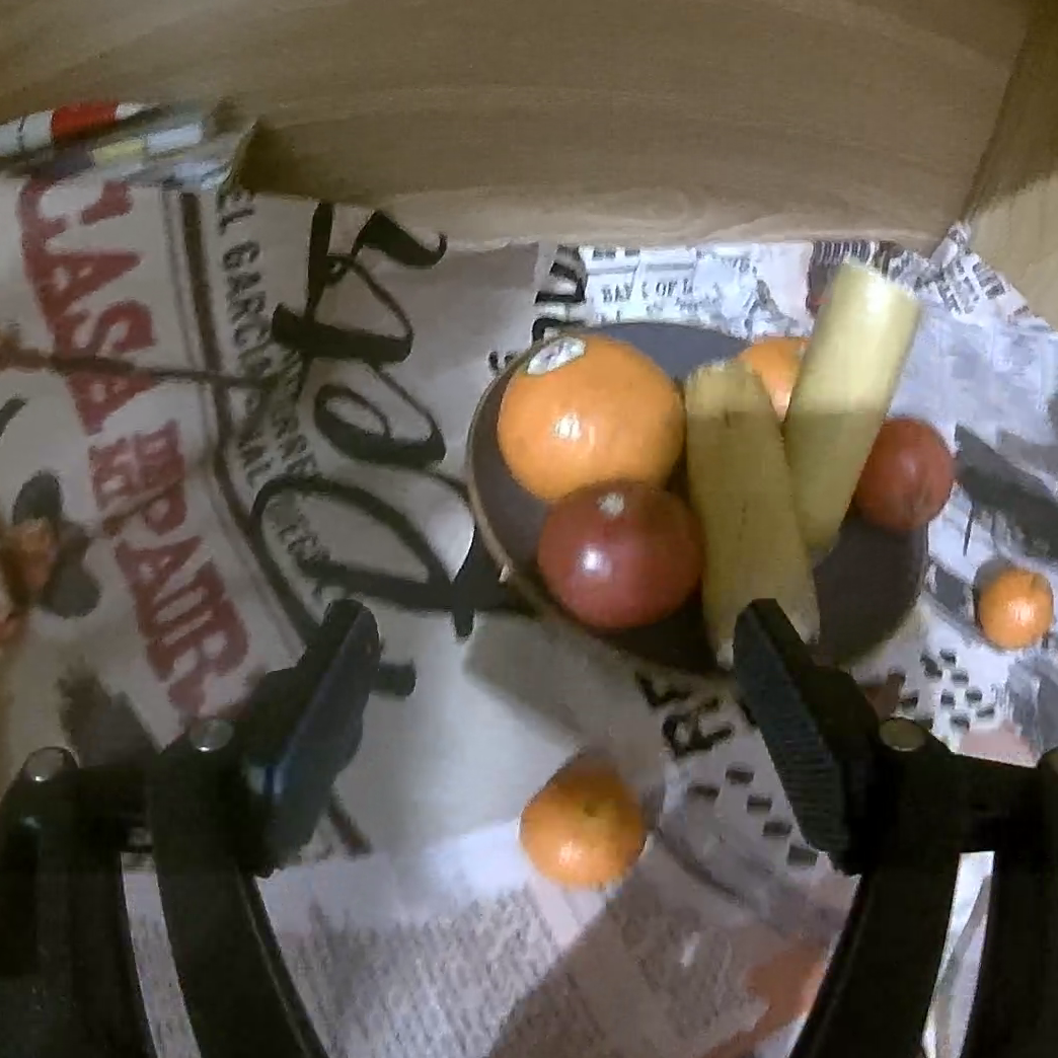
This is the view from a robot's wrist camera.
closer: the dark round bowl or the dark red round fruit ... The dark red round fruit
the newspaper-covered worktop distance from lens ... 0.121 m
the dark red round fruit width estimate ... 0.049 m
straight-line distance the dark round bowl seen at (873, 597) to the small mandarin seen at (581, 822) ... 0.140 m
